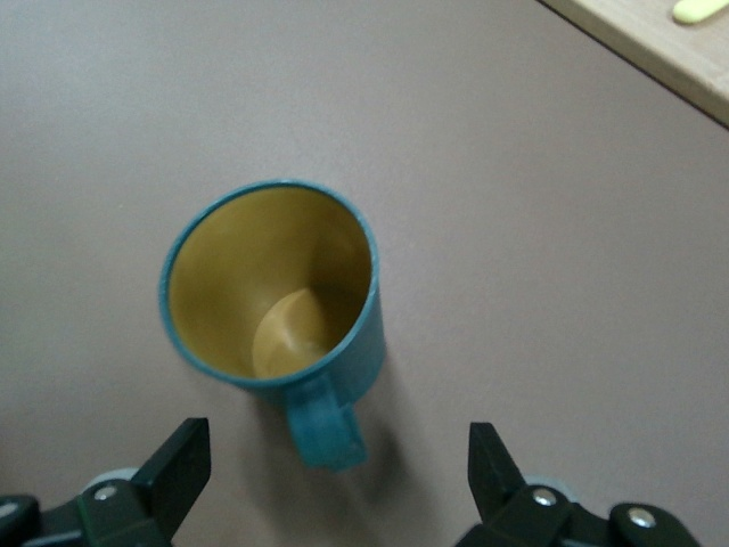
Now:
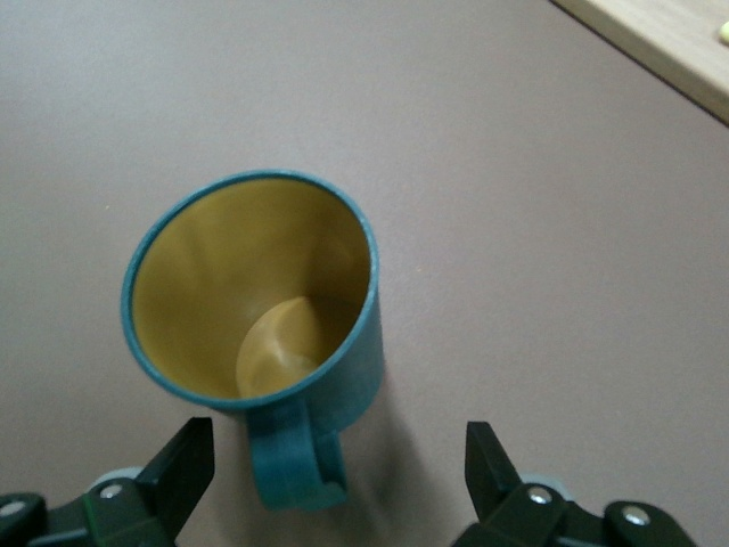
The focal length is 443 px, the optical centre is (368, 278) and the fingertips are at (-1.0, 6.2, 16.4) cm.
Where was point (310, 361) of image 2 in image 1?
[318, 346]
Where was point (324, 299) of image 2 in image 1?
[325, 290]
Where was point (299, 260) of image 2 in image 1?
[302, 257]
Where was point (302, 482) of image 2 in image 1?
[332, 442]
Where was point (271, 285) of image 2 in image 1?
[279, 280]
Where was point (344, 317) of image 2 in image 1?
[345, 305]
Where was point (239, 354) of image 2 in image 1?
[254, 342]
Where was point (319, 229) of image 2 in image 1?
[320, 229]
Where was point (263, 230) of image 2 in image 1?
[271, 232]
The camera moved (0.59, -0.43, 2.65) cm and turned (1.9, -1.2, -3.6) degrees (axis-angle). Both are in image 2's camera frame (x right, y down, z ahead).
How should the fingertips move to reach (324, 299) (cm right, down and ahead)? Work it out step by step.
Same point in image 1: (325, 290)
Lens distortion: too large to triangulate
Depth by eye ~ 22.0 cm
Right of the camera = (x - centre x) * depth / focal length = (324 - 368) * 22.0 / 443 = -2.2 cm
Down from the camera = (y - centre y) * depth / focal length = (299 - 278) * 22.0 / 443 = 1.0 cm
From the fingertips = (right, down, depth) - fingertips = (-2.2, 1.0, 22.0) - (-1.0, 6.2, 16.4) = (-1.2, -5.2, 5.6) cm
Between the fingers? no
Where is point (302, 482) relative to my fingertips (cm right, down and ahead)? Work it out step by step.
Same point in image 1: (332, 442)
Lens distortion: small
Corrected for the turn = (332, 442) rotated by (-1.9, 1.2, 3.6) degrees = (330, 456)
Parallax in x = 330 - 302 = 28 px
Pixels from centre = 330 - 368 = -38 px
Depth = (focal length * move right - pixels from centre * move ahead) / parallax = (443 * 0.59 - (-38) * 2.65) / 28 = (261.37 - (-100.7)) / 28 = 362.07 / 28 = 12.9 cm
Right of the camera = (x - centre x) * depth / focal length = (302 - 368) * 12.9 / 443 = -1.9 cm
Down from the camera = (y - centre y) * depth / focal length = (482 - 278) * 12.9 / 443 = 5.9 cm
From the fingertips = (right, down, depth) - fingertips = (-1.9, 5.9, 12.9) - (-1.0, 6.2, 16.4) = (-0.9, -0.3, -3.5) cm
Between the fingers? maybe
